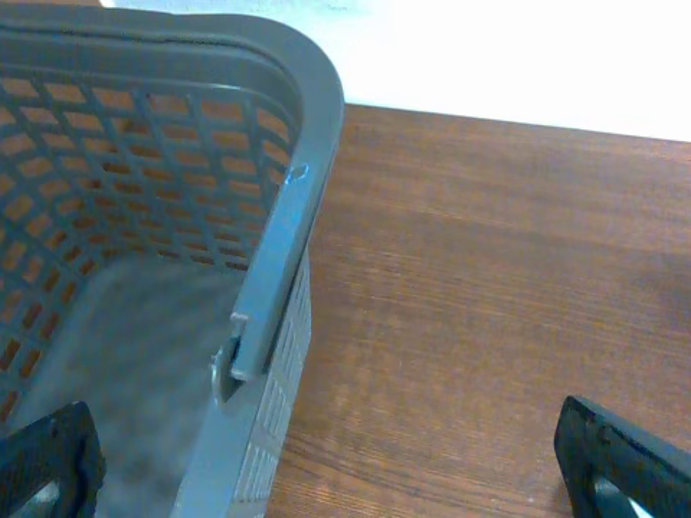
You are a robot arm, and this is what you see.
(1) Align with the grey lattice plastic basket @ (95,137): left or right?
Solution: Left, that's it.
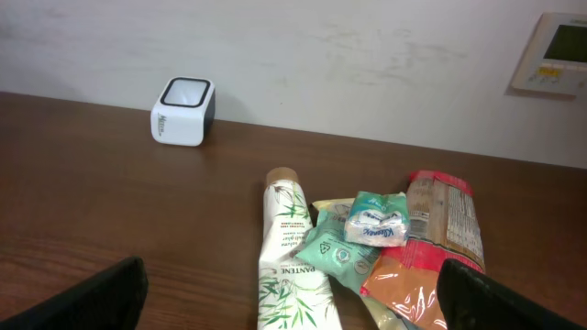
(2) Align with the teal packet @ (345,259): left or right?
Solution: Right, that's it.
